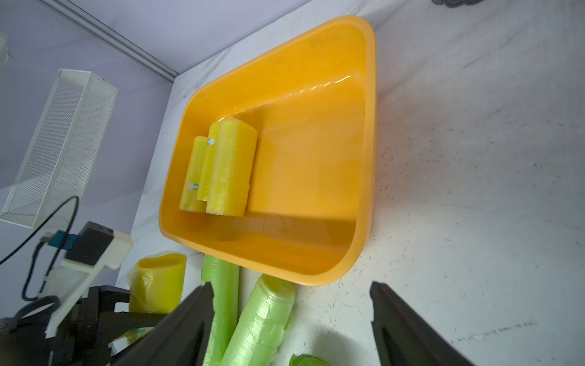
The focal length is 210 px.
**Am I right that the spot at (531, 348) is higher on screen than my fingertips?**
no

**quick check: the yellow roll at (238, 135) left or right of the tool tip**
left

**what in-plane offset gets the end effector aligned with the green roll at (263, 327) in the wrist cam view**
28 millimetres left and 133 millimetres down

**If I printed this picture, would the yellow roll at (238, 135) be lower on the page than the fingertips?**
no

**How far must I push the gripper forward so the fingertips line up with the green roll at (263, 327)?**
about 62 millimetres

